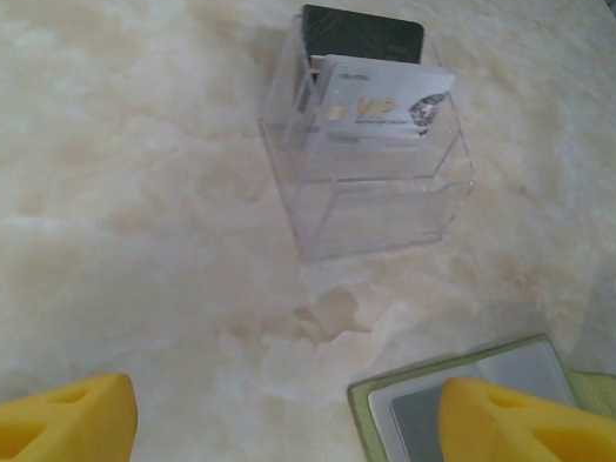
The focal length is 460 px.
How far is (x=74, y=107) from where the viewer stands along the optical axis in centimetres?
23.4

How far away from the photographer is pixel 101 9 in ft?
0.887

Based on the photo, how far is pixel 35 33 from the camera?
0.797ft

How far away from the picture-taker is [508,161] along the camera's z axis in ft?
1.273

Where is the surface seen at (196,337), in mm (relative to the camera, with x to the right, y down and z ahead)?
(-51, 49, 210)

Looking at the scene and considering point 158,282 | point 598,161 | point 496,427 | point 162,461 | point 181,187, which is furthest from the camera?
point 598,161

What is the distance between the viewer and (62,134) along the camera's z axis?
0.735 ft

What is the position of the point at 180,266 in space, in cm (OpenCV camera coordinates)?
(-6.2, 1.7, 22.1)

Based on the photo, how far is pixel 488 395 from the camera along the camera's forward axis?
0.083 m

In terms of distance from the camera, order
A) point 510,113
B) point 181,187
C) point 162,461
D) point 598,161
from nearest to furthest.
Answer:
point 162,461 → point 181,187 → point 510,113 → point 598,161

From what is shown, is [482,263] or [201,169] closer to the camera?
[201,169]

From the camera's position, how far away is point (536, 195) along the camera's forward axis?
1.256 ft

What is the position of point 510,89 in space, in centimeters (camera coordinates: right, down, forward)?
(19.1, -13.3, 44.5)

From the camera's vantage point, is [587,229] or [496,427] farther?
[587,229]

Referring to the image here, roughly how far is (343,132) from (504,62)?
28.4 centimetres

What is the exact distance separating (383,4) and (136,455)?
1.310 feet

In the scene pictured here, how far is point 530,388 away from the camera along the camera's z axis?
277 millimetres

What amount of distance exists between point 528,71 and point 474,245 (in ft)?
0.848

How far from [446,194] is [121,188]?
21.7 cm

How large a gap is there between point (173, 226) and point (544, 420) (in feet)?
0.624

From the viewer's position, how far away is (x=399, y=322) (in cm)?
26.5

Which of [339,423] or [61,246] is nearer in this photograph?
[61,246]

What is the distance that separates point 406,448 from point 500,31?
441mm
